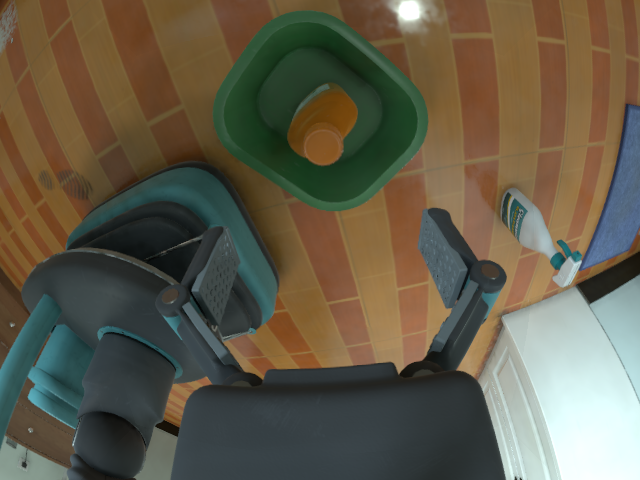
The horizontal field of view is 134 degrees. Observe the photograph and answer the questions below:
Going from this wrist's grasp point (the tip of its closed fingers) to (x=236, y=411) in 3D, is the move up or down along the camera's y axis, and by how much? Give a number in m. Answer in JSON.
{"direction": "down", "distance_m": 0.038}

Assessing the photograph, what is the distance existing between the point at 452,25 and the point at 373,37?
0.155m

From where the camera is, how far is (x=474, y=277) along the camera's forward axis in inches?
3.44

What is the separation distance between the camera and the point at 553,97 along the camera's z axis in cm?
39.6

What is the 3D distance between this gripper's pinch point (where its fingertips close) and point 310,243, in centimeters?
51.0

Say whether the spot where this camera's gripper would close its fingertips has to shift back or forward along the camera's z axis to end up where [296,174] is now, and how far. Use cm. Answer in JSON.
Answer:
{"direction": "forward", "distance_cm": 31.4}

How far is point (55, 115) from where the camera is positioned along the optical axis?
397 millimetres

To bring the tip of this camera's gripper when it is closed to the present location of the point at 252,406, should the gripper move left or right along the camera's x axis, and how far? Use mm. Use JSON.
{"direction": "left", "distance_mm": 17}

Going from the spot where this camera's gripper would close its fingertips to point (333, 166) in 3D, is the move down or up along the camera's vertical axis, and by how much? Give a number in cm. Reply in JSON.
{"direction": "up", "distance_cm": 13.9}

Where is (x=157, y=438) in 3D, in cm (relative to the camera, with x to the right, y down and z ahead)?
(-158.9, 194.1, 183.0)

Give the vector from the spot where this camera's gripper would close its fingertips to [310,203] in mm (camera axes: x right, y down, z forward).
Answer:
(-19, -59, 317)

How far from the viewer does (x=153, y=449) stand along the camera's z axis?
1.714 metres

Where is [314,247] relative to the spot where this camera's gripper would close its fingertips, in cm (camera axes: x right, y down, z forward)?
(-1.6, 2.0, 51.6)

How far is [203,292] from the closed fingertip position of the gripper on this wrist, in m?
0.066

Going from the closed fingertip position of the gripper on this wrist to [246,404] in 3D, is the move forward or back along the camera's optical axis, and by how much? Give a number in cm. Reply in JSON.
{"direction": "back", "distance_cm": 8.7}

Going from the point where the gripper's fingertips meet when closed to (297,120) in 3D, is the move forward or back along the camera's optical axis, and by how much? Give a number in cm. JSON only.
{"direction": "forward", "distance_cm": 17.2}

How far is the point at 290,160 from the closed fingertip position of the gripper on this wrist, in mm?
357

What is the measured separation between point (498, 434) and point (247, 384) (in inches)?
59.93

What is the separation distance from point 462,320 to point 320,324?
2.661 ft

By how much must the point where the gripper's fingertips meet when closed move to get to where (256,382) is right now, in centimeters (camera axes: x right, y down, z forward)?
(-2.0, 4.1, -7.1)
